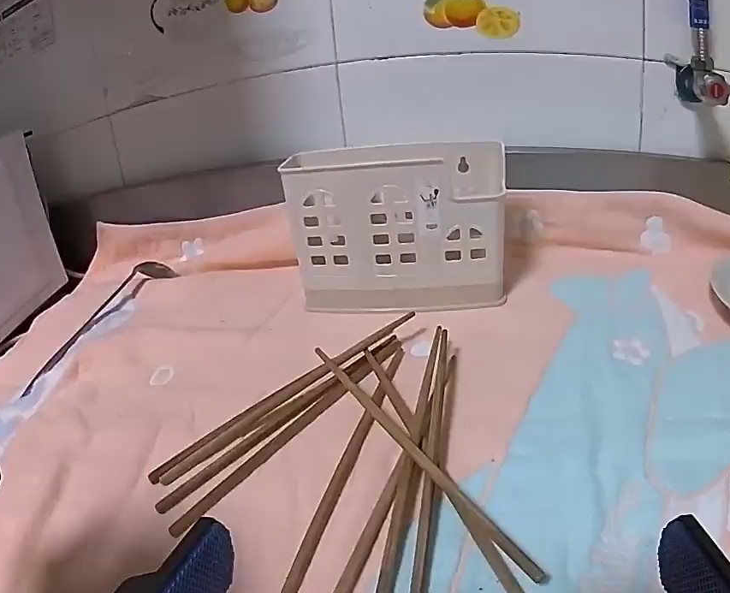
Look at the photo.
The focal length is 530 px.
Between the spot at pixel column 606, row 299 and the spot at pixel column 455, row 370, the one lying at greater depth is the spot at pixel column 606, row 299.
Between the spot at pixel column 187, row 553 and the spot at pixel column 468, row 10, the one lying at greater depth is the spot at pixel column 468, row 10.
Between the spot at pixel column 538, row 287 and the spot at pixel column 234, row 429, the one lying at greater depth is the spot at pixel column 538, row 287.
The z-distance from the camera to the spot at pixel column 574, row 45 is 48 cm.
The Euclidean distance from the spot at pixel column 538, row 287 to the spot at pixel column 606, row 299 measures 7 cm.
